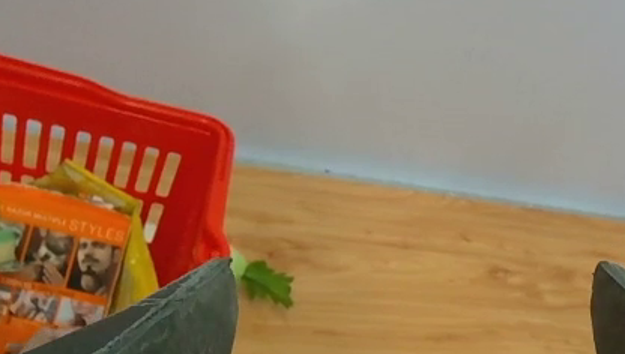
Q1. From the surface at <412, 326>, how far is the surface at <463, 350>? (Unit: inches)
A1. 2.6in

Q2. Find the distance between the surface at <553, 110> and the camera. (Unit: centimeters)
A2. 91.2cm

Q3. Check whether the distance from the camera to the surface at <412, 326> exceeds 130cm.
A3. no

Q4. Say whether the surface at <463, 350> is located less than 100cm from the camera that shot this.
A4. yes

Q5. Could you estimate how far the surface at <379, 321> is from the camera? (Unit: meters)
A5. 0.725m

